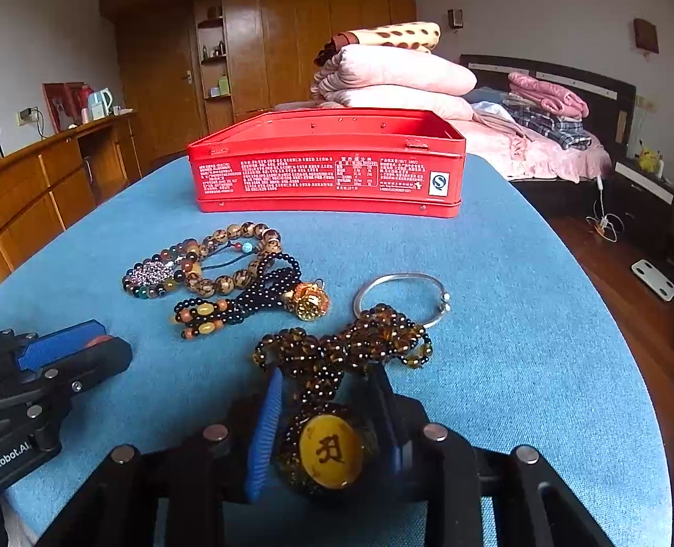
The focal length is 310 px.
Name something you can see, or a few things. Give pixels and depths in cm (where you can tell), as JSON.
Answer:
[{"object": "wooden cabinet", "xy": [19, 199]}, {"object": "amber bead necklace", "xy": [350, 345]}, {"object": "gold charm", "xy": [308, 302], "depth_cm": 15.3}, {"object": "silver bangle", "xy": [401, 297]}]

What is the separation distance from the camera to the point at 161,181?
41.0cm

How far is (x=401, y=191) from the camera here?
0.804 feet

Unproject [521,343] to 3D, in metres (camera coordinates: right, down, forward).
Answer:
(0.093, 0.033, 0.135)

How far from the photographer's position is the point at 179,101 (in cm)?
306.5

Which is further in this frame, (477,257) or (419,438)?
(477,257)

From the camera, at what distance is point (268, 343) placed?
12.8 centimetres

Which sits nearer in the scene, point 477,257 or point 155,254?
point 477,257

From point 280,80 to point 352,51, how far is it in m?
2.47

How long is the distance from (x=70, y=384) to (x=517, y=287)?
0.795ft

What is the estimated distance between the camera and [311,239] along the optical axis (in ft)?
0.74

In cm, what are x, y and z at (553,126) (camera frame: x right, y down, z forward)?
(113.8, -79.9, 122.9)

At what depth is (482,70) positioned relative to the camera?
236.8 centimetres

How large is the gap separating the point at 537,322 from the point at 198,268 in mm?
204

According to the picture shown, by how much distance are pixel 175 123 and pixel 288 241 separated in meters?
4.00

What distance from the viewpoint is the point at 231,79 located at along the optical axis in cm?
276.4

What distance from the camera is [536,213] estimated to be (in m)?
0.27

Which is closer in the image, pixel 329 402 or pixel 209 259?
pixel 329 402
